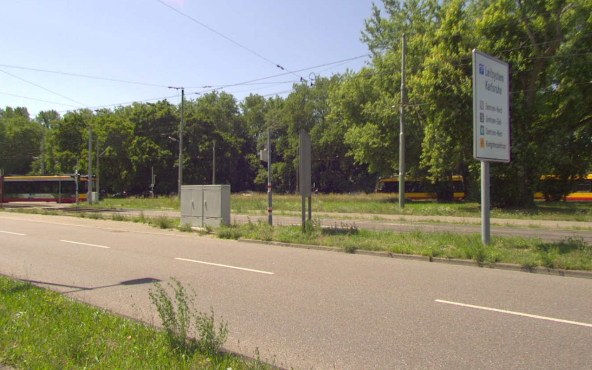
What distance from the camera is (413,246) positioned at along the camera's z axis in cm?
1082

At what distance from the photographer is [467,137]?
85.3 feet

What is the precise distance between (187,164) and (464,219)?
54.4 meters

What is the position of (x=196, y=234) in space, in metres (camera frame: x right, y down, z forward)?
(-3.69, 1.75, 16.15)

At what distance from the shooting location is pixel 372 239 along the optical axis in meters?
12.0

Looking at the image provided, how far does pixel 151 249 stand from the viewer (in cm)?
1158

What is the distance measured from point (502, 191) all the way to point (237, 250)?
68.4 ft

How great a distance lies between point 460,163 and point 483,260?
57.5ft

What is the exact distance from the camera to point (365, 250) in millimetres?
11098

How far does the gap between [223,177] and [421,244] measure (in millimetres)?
63517

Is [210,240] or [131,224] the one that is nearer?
[210,240]

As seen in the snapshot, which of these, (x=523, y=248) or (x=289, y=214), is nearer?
(x=523, y=248)

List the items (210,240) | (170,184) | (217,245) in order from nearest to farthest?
(217,245) < (210,240) < (170,184)

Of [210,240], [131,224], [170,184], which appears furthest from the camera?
[170,184]

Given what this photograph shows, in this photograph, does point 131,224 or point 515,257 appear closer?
point 515,257

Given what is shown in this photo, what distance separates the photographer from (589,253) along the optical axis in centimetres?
895

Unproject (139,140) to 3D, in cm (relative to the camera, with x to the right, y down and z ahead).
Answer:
(-2531, -698, 7016)

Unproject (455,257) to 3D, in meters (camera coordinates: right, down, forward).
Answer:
(3.43, 1.51, 9.80)

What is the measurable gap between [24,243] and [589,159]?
43868 mm

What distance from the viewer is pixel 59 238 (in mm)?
15005

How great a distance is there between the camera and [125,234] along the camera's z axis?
16650 mm

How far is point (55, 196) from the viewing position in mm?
52083

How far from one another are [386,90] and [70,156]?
60.5 m
